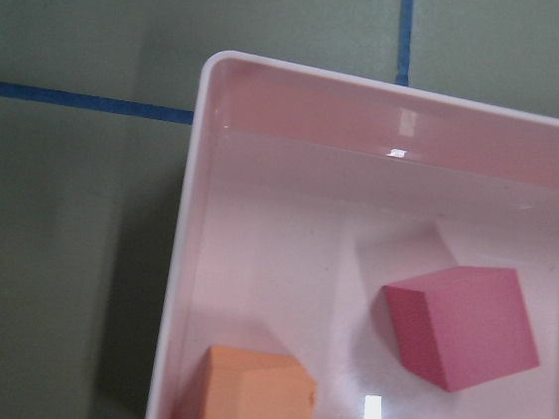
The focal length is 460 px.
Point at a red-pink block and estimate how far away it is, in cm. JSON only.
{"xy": [460, 317], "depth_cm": 27.6}
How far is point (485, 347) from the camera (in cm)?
27.6
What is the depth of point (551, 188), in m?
0.36
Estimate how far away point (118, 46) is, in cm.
33.3
